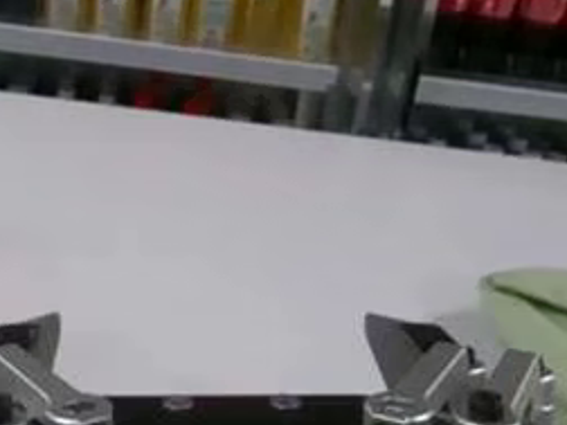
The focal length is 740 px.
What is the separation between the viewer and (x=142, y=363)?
1.071 feet

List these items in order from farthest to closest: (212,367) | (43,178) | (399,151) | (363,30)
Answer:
(363,30)
(399,151)
(43,178)
(212,367)

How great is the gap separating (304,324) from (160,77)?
913mm

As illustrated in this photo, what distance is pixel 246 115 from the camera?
125.8 centimetres

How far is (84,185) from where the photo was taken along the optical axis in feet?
1.50

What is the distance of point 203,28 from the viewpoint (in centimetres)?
104.2

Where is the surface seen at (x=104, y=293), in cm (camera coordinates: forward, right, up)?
(36.5, -9.0, -4.0)

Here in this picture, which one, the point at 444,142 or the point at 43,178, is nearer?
the point at 43,178

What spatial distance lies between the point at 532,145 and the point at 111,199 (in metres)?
1.07

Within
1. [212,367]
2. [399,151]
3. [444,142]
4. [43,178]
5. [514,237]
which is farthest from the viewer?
[444,142]

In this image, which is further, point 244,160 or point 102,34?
point 102,34

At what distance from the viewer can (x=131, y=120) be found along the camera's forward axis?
1.858 ft

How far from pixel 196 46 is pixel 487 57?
42.9 centimetres

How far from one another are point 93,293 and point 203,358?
0.221 feet

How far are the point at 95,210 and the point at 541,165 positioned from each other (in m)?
0.39

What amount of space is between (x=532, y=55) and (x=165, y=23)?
0.54 metres

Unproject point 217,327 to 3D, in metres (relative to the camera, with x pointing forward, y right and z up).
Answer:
(0.362, -0.033, -0.054)

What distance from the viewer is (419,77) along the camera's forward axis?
3.617 ft

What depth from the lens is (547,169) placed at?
2.100ft

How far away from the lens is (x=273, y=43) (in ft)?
3.54

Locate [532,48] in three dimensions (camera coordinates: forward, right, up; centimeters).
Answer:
(113.4, 35.9, 24.3)

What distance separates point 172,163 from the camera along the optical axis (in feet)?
1.68

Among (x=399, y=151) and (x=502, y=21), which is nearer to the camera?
(x=399, y=151)
